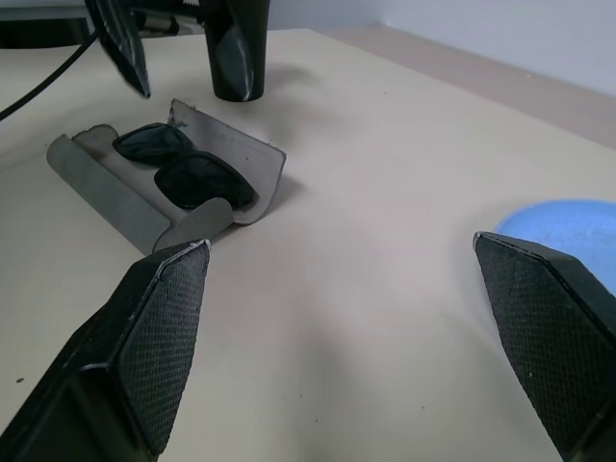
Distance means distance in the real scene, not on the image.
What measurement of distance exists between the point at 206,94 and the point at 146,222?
256 millimetres

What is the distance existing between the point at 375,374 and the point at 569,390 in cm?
11.4

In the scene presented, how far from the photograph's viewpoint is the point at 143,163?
0.982ft

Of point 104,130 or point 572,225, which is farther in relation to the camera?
point 104,130

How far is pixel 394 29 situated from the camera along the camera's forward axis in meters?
0.789

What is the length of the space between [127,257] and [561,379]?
222 mm

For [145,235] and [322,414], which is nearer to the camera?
[322,414]

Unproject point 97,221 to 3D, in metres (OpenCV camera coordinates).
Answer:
(-0.138, -0.006, 0.253)

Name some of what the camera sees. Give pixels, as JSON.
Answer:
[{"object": "black cup", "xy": [257, 40]}]

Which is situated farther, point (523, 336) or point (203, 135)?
point (203, 135)

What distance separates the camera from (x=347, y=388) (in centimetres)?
16.7

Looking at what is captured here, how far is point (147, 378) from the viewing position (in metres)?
0.064

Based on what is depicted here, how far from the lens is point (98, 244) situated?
236 mm

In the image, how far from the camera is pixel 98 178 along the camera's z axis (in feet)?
0.835

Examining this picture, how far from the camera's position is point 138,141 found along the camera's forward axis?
0.297 metres

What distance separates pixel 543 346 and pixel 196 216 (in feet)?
0.634

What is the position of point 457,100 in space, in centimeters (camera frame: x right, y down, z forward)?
(19.3, -16.2, 47.0)

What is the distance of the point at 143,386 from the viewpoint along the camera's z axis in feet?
0.206
